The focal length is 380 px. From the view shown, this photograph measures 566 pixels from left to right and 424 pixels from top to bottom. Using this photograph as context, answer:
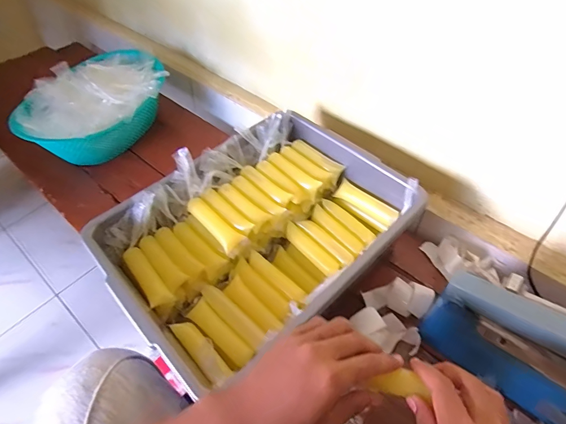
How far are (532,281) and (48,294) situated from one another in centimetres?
101.8

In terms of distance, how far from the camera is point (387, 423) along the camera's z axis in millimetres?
541

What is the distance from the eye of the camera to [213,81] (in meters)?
0.883

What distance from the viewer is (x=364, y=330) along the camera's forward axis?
0.488m

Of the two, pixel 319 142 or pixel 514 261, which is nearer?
pixel 514 261

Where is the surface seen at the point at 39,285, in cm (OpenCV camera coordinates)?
(-58.8, 17.6, 96.8)

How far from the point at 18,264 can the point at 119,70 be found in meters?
0.579

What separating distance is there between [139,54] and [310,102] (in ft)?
1.301

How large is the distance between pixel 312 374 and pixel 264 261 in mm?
293

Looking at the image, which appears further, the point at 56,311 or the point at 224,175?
the point at 56,311

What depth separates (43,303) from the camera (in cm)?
94.4

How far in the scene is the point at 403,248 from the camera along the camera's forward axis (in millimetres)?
611

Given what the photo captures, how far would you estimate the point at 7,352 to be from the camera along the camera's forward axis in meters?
0.879

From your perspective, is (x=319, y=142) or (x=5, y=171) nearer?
(x=319, y=142)

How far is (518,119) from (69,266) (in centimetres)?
106.8

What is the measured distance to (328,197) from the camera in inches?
24.72

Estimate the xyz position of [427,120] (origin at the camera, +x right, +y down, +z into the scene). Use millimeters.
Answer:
(295, -187, 761)

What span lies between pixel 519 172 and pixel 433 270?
0.917 feet

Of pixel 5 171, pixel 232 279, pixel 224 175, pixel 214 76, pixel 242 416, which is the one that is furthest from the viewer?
pixel 5 171

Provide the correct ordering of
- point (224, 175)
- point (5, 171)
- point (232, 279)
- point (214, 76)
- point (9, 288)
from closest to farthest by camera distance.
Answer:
point (232, 279) → point (224, 175) → point (214, 76) → point (9, 288) → point (5, 171)

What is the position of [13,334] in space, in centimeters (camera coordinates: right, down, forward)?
(-60.6, 27.5, 90.5)

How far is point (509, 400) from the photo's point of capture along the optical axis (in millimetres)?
455

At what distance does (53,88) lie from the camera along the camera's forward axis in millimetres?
751
